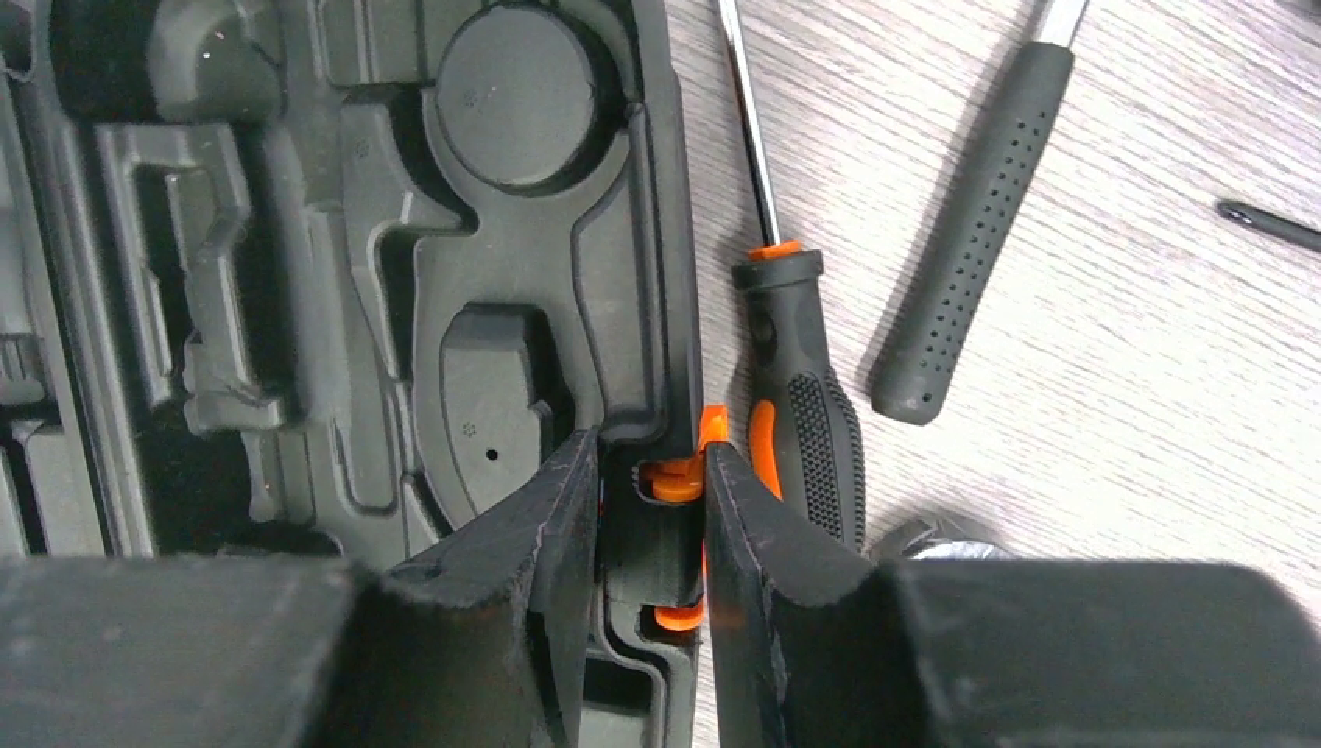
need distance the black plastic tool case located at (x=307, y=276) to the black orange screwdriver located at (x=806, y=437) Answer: I'd say 13.5 centimeters.
